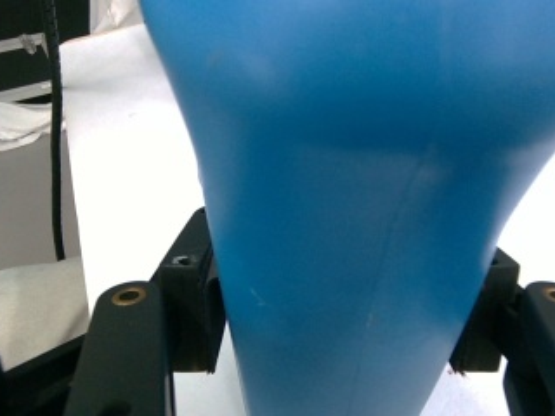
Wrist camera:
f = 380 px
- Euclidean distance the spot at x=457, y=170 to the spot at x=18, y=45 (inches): 76.7
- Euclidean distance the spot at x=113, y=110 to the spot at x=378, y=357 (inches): 15.0
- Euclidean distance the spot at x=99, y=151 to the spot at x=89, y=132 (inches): 1.6
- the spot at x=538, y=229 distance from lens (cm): 22.0
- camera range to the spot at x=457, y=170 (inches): 1.7
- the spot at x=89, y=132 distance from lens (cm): 35.1
